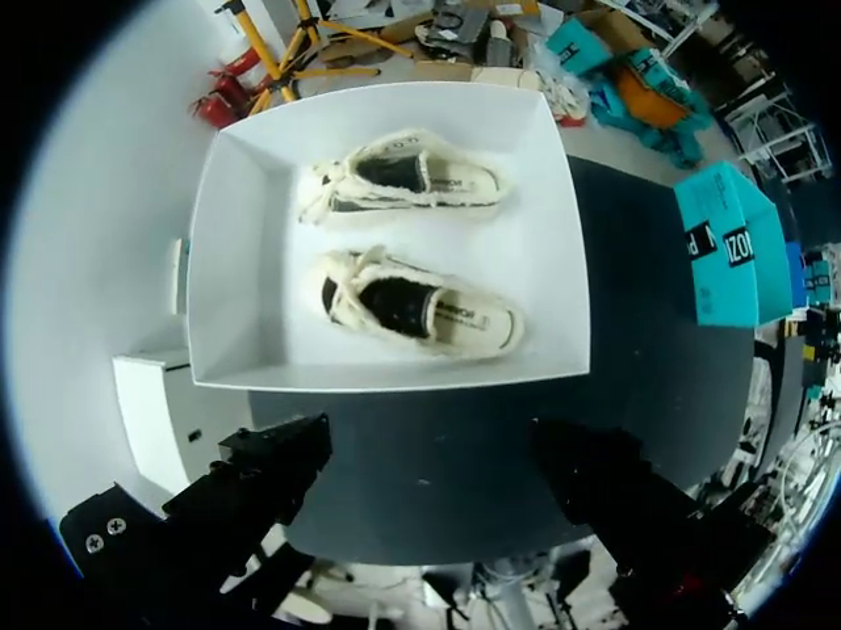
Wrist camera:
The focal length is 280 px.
- camera frame: the location of the insole at [468, 322] relative to the white shoe at [377, 295], as left/right, up/down, forward/back distances? (Unit: cm)
- Right: 9.7 cm, down: 2.6 cm, forward: 4.0 cm.
- Is the white shoe too wide for fingers limited to a 16 cm opening? Write 1 for yes and 0 for no.
- 0
